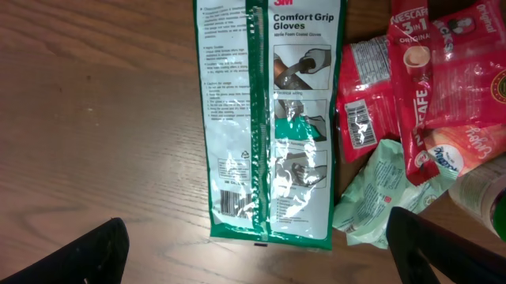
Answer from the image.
Give me the range from the camera to the barcode at x=362, y=136. Report lengths in inches. No need to be exact. Answer: Roughly 9 inches
I'd like to know the distance between the barcode at x=362, y=136 and the red foil snack packet at x=408, y=35. Report lengths in inches. No need to be exact. Answer: Roughly 4 inches
